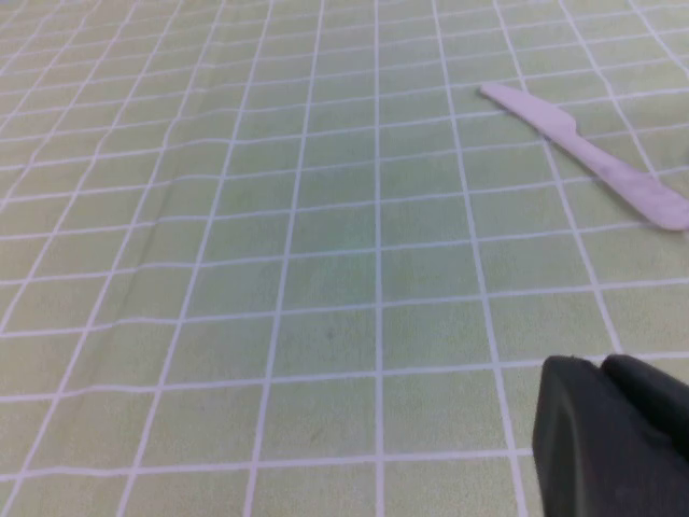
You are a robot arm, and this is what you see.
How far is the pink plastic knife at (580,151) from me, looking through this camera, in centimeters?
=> Close to 44 cm.
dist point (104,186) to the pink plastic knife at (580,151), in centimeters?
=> The distance is about 34 cm.
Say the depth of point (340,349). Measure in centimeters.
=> Approximately 34 cm.
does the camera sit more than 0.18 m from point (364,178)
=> yep
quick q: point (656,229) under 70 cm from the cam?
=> yep
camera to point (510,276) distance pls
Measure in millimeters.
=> I'd say 364 mm.
